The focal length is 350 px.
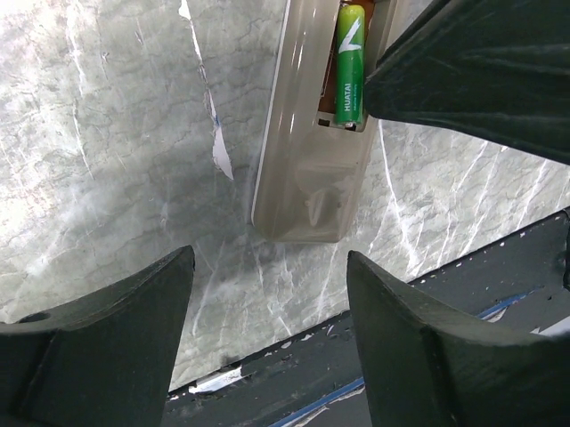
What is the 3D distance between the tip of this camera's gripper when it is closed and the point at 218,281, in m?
0.04

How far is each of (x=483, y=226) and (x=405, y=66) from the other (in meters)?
0.17

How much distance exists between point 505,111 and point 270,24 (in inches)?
3.60

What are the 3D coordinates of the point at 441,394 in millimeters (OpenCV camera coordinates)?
(29, 33, 63)

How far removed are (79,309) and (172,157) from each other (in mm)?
76

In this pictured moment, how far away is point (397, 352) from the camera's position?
0.09 metres

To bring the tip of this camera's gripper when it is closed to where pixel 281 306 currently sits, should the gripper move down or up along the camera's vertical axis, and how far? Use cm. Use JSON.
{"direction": "down", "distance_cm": 3.3}

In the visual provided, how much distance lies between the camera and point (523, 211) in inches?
9.79

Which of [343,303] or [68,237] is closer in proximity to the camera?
[68,237]

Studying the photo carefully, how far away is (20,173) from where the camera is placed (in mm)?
124

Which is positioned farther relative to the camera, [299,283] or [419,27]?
[299,283]

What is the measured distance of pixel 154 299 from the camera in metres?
0.10

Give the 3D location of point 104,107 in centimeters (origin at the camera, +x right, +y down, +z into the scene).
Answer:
(-6.5, -4.0, 12.6)

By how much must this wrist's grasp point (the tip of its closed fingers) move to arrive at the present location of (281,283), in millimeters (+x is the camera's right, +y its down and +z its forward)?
(5, 19, 39)

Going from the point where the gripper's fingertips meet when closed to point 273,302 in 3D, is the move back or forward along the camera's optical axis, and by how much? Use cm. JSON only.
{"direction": "forward", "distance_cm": 4.1}

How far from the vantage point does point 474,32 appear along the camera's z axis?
89 mm

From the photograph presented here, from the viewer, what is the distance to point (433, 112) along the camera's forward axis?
11.1 centimetres

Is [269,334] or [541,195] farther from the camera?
[541,195]

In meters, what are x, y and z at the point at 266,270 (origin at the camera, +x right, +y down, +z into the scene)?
(-0.009, 0.029, 0.181)

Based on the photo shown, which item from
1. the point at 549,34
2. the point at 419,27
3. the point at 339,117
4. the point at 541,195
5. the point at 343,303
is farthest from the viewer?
the point at 541,195

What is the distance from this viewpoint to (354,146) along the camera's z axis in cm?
14.6

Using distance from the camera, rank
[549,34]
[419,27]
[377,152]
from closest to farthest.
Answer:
1. [549,34]
2. [419,27]
3. [377,152]

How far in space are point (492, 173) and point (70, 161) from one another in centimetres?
23.2

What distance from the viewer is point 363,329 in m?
0.12

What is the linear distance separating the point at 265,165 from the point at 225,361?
0.12 m

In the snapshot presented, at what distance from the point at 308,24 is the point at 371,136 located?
51 mm

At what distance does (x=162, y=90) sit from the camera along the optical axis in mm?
131
